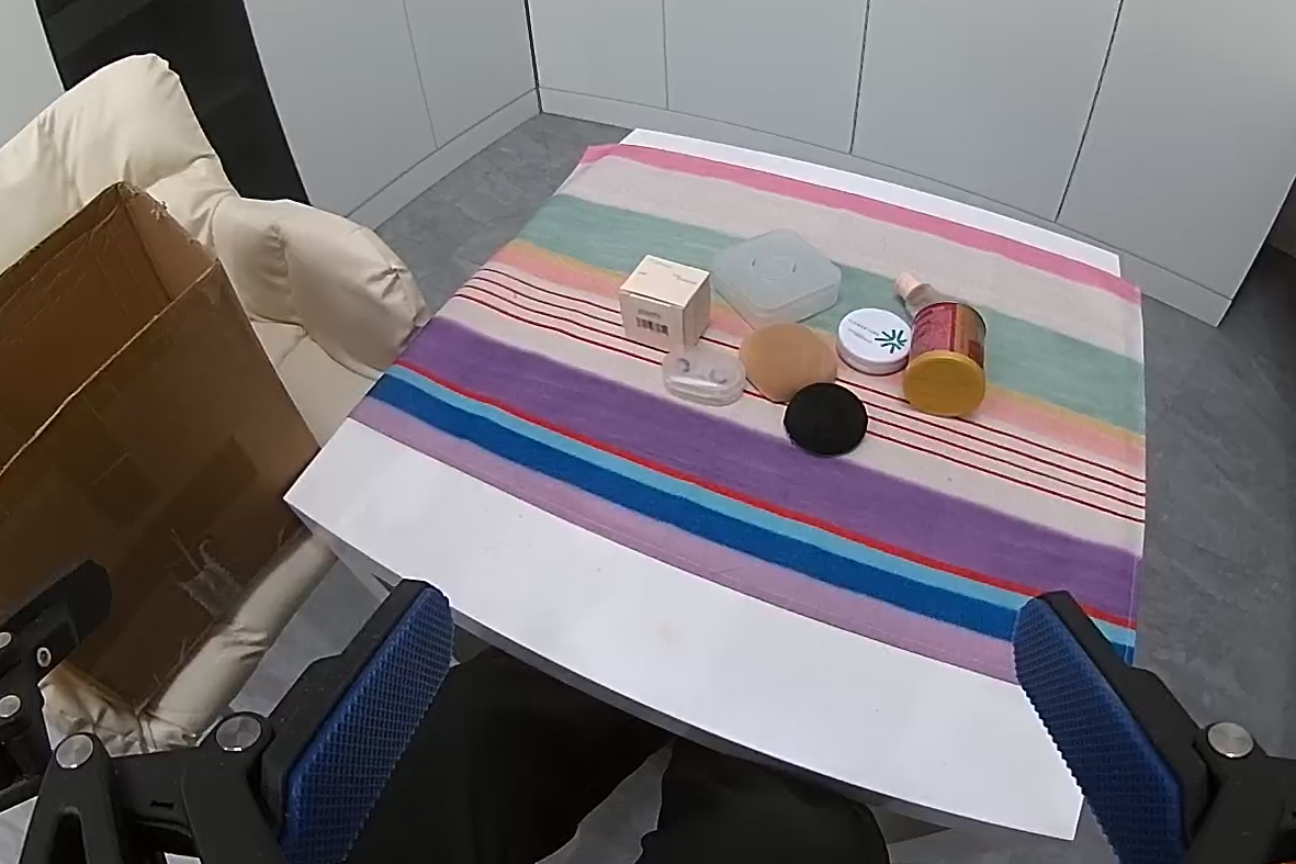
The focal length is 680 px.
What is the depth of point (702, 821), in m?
0.31
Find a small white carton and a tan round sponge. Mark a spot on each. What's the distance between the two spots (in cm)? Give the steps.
Small white carton: pixel (667, 301), depth ≈ 45.7 cm
Tan round sponge: pixel (782, 356), depth ≈ 47.3 cm
Offset across the image ≈ 8.8 cm
Depth offset = 47.3 - 45.7 = 1.6 cm
Total distance = √(offset across the image² + depth offset²) = √(8.8² + 1.6²) = 8.9 cm
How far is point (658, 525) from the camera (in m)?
0.40
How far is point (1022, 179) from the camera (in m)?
1.24
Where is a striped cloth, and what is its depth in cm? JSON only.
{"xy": [917, 539], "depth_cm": 39.5}
